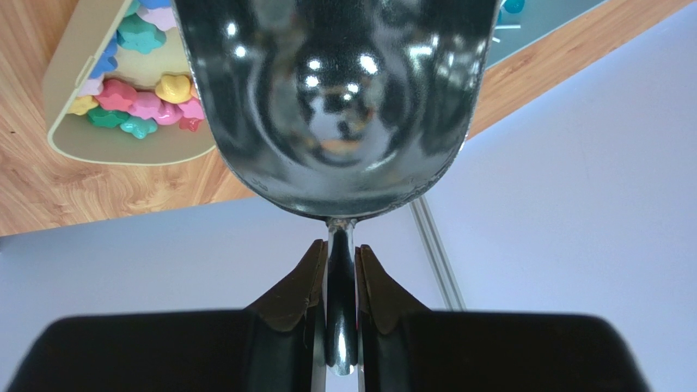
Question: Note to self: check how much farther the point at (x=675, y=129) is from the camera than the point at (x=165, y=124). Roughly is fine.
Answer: Approx. 17 cm.

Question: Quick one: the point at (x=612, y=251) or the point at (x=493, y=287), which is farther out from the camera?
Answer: The point at (x=493, y=287).

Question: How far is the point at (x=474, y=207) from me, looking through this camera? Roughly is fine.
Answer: Approx. 71 cm.

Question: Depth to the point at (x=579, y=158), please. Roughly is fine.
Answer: Approx. 53 cm.

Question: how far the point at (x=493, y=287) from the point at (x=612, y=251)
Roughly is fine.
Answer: Approx. 24 cm.

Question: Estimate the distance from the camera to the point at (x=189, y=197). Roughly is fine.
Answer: Approx. 49 cm.

